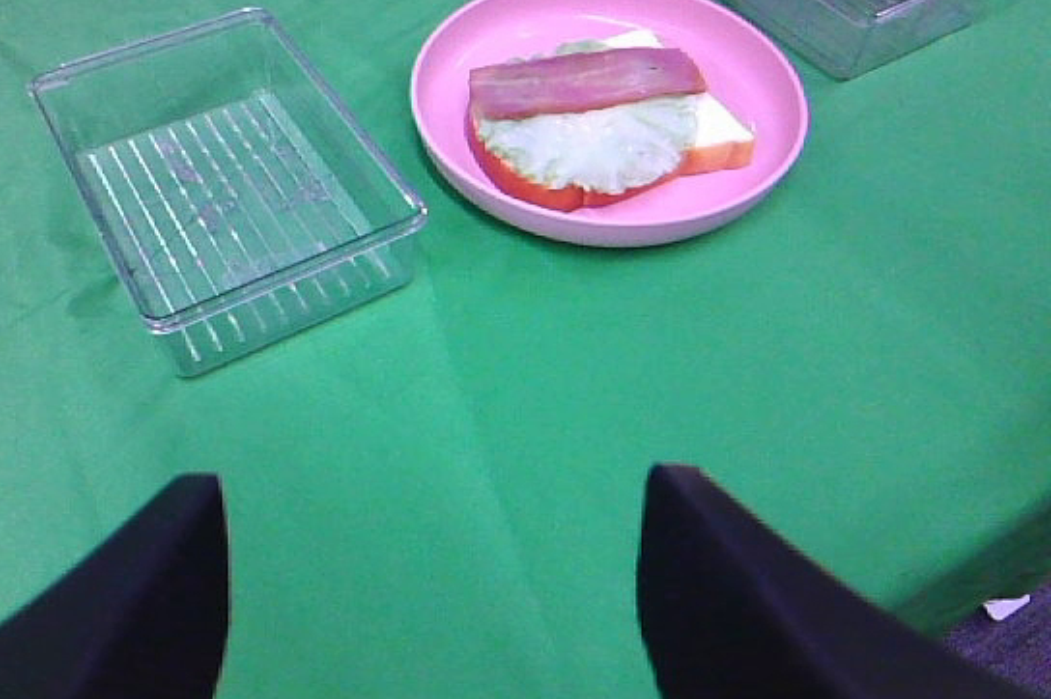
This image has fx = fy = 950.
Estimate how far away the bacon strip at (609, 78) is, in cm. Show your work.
True size ≈ 12.5 cm
Edge pixels: (470, 94), (696, 69)
Apparent size = sqrt((696 - 470)^2 + (94 - 69)^2) = 227 px
Depth = focal length * true size / apparent size = 950 * 12.5 / 227 = 52.3 cm
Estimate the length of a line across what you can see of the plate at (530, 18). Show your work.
True size ≈ 20.8 cm
Edge pixels: (412, 111), (808, 111)
Apparent size = 808 - 412 = 396 px
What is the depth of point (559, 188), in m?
0.474
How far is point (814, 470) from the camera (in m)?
0.401
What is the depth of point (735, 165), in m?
0.506
